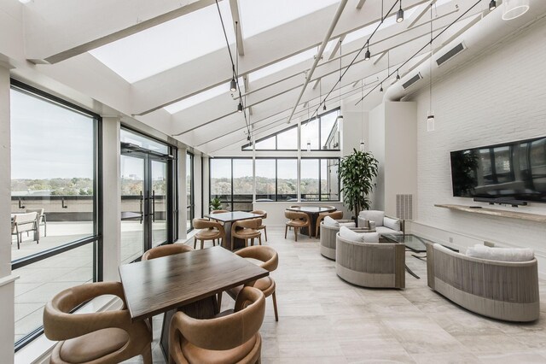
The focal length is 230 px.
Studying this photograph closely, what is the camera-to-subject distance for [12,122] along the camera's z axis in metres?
2.08

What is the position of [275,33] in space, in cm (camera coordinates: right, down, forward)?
(3, -198, 308)

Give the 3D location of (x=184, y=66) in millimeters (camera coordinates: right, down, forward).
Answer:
(-1172, -1534, 3064)

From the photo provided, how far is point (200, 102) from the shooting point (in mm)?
4434

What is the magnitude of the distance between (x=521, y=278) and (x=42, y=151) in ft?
17.3

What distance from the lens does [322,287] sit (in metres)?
3.52

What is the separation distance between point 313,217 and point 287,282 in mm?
3354

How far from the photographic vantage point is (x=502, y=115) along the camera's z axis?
13.9 ft

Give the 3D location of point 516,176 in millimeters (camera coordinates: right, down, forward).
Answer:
(4095, -93, 3883)

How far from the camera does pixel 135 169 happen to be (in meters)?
4.08

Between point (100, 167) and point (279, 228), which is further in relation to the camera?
point (279, 228)

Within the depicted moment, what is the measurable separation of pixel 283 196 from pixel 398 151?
4.12 meters

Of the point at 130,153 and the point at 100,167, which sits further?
the point at 130,153

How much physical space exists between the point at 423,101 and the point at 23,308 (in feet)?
27.8

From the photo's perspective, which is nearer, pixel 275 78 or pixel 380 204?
pixel 275 78

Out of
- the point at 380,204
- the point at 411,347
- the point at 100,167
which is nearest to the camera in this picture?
the point at 411,347

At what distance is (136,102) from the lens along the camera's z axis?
3.04 metres

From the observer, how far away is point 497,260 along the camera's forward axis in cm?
264

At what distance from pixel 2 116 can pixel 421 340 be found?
13.6ft

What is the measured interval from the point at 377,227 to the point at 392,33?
406 cm

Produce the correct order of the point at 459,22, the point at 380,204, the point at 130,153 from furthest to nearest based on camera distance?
the point at 380,204
the point at 459,22
the point at 130,153

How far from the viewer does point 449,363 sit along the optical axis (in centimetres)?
204

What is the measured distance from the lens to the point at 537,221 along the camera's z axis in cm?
353
